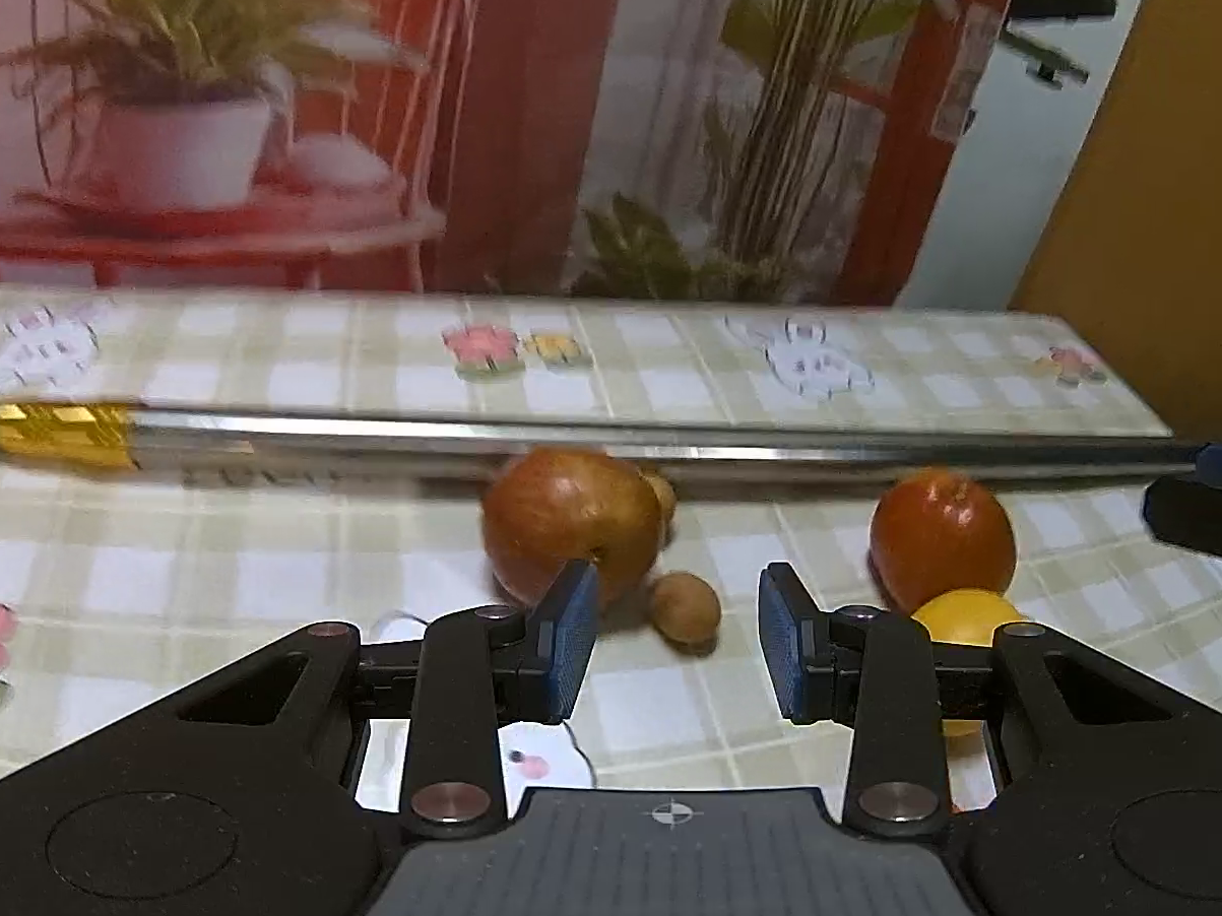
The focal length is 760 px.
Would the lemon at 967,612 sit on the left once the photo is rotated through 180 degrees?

yes

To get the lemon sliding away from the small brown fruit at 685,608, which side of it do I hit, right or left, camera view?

left

